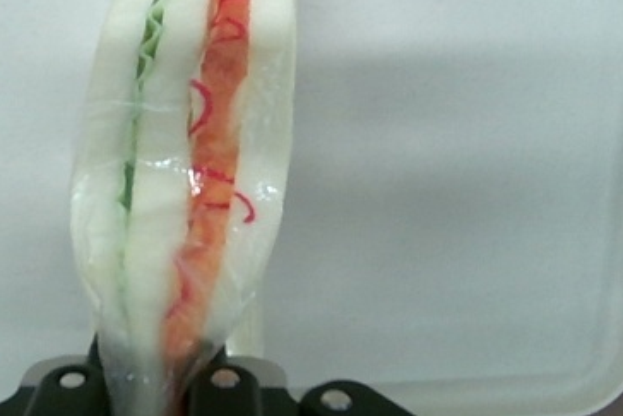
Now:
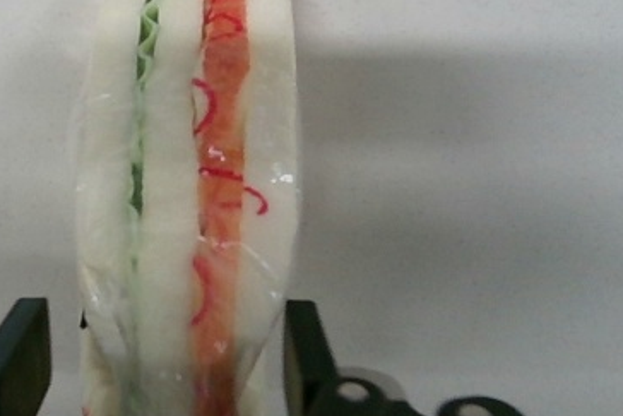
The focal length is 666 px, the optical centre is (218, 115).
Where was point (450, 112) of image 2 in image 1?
[419, 81]
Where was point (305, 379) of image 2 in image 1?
on the gripper
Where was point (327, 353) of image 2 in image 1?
on the gripper
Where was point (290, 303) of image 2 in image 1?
on the gripper
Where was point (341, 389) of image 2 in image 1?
on the gripper
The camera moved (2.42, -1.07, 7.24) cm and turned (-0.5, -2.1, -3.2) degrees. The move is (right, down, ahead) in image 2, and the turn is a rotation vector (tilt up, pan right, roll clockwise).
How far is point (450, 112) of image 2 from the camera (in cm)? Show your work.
Same point in image 1: (419, 81)
Lens distortion: small
Without the rotation = (419, 81) rotated by (0.5, 2.1, 3.2) degrees = (448, 87)
Parallax in y = 87 - 112 = -25 px
Pixels from centre = 87 - 115 = -28 px
Depth = (focal length · move down - pixels from centre · move ahead) / parallax = (666 · (-1.07) - (-28) · 7.24) / (-25) = (-712.62 - (-202.72)) / (-25) = -509.9 / (-25) = 20.4 cm
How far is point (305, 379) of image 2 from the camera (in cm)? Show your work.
Same point in image 1: it moves with the camera, so can't triangulate
Depth ≈ 12.0 cm
